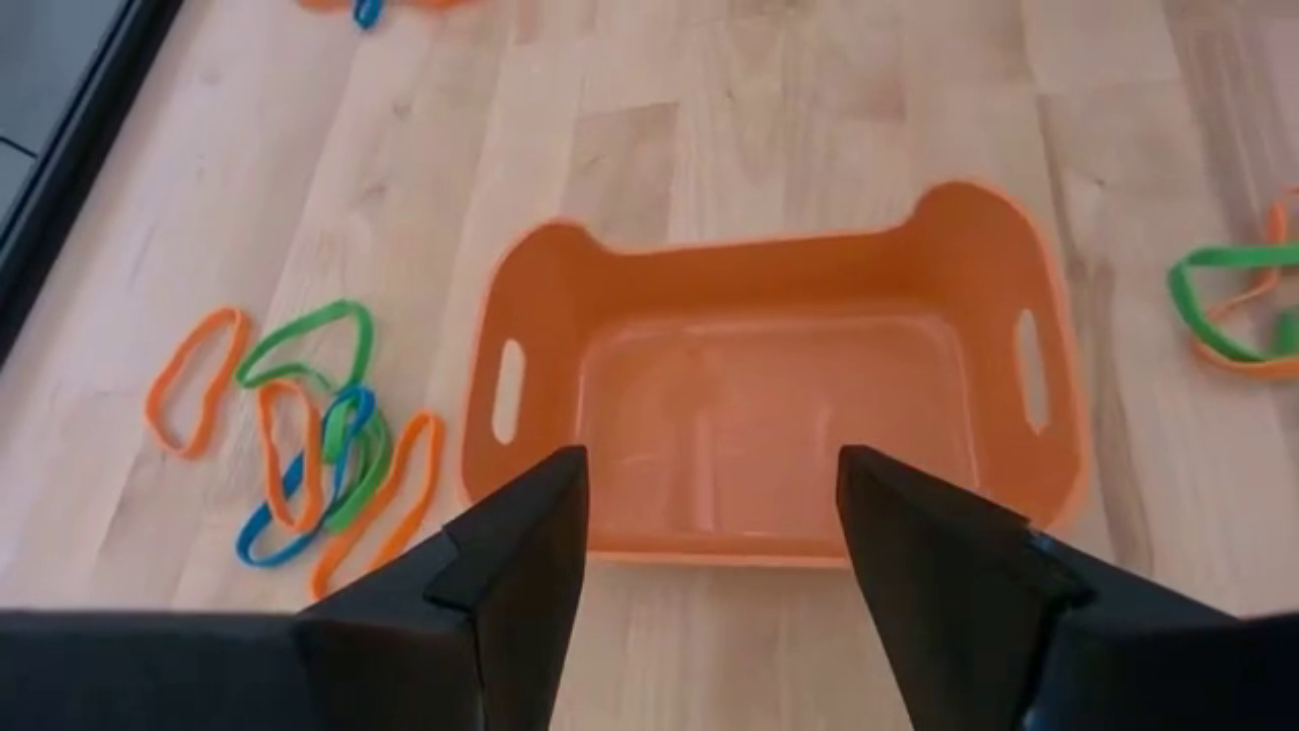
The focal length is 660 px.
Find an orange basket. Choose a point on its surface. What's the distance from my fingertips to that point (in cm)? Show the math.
Where the fingertips would meet: pixel (715, 486), depth ≈ 11.0 cm
Orange basket: pixel (727, 358), depth ≈ 23.2 cm
Ahead = object depth − fingertip depth = 23.2 − 11.0 = 12.2 cm
Right of the fingertips ≈ 1.5 cm
Down from the fingertips ≈ -2.4 cm
Distance = √(ahead² + right² + down²) = √(12.2² + 1.5² + (-2.4)²) = 12.5 cm
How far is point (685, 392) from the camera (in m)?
0.232
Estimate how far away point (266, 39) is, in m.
0.389
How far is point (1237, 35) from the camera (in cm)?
23.4
